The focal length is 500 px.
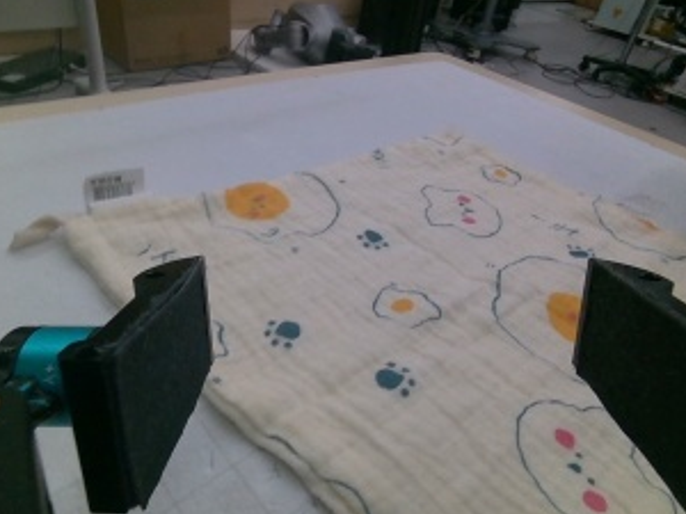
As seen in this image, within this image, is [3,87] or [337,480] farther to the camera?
[3,87]

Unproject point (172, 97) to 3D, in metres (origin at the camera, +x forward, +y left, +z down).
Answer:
(0.390, 0.134, -0.125)

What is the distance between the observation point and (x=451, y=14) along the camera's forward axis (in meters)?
3.451

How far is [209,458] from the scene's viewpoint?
0.524 ft

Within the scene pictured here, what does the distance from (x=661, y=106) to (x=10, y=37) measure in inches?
132.81

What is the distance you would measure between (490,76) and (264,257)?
43.4 cm

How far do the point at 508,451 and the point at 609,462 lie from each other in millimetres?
38

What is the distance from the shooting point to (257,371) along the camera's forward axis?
0.623 ft

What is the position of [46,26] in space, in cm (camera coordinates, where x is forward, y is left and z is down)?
(161.0, 96.1, -74.9)

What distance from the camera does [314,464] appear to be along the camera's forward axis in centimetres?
16.3

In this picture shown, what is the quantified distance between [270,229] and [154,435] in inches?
7.84

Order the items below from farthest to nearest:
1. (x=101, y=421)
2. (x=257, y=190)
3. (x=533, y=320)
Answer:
1. (x=257, y=190)
2. (x=533, y=320)
3. (x=101, y=421)

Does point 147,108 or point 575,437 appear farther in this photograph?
point 147,108

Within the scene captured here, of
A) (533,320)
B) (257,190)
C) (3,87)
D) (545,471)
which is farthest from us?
(3,87)

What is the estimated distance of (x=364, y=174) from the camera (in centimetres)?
33.1

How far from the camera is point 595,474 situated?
0.174 metres

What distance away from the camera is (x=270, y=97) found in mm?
418

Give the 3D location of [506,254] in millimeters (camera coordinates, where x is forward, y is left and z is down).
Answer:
(278, -92, -1)

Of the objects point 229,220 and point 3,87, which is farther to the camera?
point 3,87

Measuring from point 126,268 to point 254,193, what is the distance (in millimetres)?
93

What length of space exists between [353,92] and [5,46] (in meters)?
2.233

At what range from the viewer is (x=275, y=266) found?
0.795 ft

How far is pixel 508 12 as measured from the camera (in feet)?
11.731
